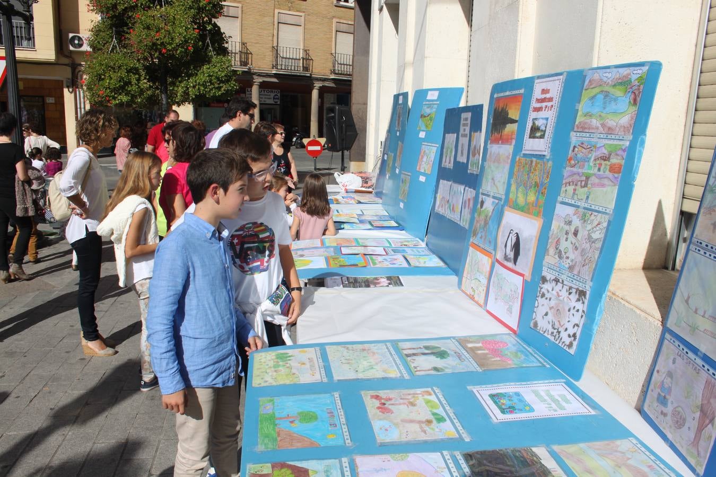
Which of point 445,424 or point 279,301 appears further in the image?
point 279,301

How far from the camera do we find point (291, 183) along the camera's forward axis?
5.98 metres

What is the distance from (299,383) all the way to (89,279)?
2.71m

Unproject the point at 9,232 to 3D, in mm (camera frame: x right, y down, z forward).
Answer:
(-5225, -83, 8414)

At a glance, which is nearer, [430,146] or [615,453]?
[615,453]

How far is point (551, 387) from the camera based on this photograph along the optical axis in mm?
1977

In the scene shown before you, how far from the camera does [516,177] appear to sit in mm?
2590

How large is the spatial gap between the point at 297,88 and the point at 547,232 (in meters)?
34.5

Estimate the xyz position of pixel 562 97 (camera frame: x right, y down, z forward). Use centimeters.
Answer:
(84, -58, 230)

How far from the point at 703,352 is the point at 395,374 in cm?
97

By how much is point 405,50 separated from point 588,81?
602cm

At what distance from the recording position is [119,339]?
4.58 meters

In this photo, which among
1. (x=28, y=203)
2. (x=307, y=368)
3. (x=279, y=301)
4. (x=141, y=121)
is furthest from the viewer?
(x=141, y=121)

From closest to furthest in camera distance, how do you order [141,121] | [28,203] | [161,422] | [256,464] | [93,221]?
[256,464]
[161,422]
[93,221]
[28,203]
[141,121]

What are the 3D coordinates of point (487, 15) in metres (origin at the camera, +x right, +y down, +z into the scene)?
(1.02, -1.76, 4.43)

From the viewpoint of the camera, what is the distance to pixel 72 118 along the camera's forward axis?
24.4 m

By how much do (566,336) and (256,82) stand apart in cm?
3208

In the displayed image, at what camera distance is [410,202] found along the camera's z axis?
188 inches

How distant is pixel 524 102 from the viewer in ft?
8.59

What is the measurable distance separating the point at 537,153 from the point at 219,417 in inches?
69.4

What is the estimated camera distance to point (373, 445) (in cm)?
164

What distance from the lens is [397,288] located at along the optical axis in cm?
308

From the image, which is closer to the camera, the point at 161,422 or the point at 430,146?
the point at 161,422
